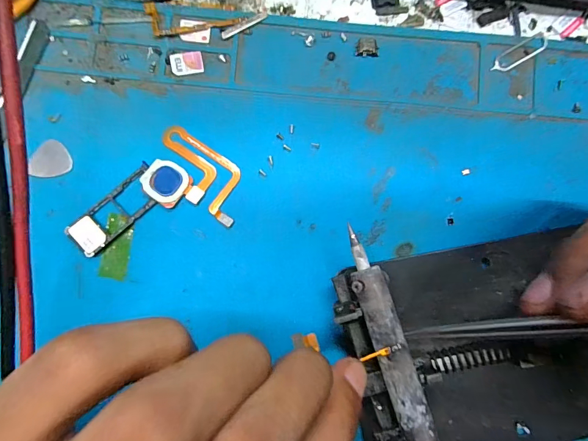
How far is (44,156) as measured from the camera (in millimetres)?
146

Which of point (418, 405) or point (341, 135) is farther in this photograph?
point (341, 135)

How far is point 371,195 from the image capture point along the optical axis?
0.142 m

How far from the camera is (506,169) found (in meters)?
0.140

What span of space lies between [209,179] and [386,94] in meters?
0.080

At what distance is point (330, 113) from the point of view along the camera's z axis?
0.477 ft

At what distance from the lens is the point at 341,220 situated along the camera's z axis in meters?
0.142

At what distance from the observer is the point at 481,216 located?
0.451ft

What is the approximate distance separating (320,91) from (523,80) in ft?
0.284

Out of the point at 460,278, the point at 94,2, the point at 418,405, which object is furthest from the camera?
the point at 94,2

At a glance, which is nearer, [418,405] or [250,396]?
[250,396]

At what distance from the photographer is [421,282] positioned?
0.446 feet

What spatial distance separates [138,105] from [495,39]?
5.94 inches

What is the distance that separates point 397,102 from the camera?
5.68 inches

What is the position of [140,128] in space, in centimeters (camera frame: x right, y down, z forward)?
(-6.0, -3.6, 14.9)

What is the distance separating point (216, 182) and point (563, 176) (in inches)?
5.57

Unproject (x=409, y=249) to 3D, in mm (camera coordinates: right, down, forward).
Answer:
(46, 12, 138)

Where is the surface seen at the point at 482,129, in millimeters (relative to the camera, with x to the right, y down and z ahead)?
(79, -38, 142)

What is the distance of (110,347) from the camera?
0.234 ft

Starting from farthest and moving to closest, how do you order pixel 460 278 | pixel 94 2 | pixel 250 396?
pixel 94 2 > pixel 460 278 > pixel 250 396

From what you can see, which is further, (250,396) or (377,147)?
(377,147)

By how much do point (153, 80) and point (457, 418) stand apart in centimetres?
17.8

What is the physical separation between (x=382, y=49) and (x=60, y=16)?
131mm
